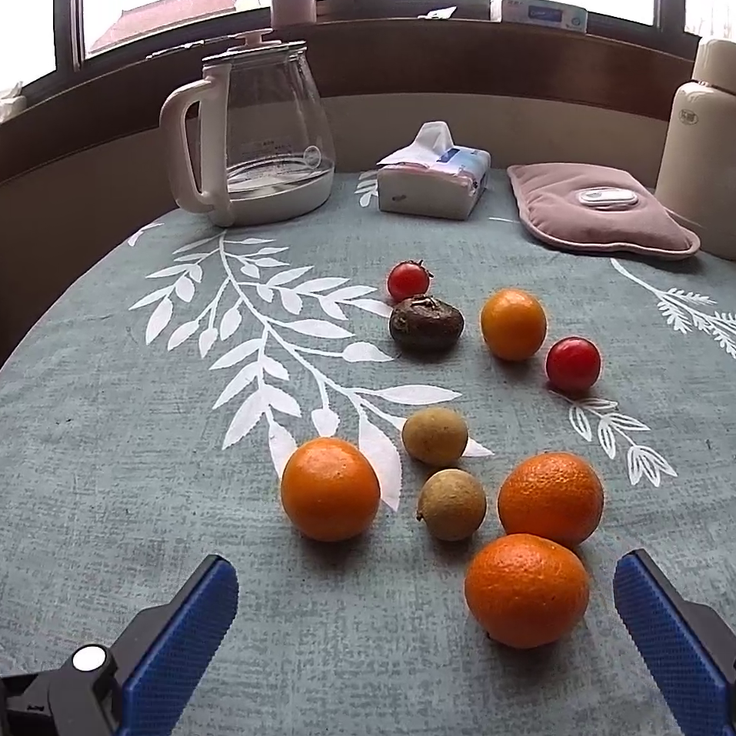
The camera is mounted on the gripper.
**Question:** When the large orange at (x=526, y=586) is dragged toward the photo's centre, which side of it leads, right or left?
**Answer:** left

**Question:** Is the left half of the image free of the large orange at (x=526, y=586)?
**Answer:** yes

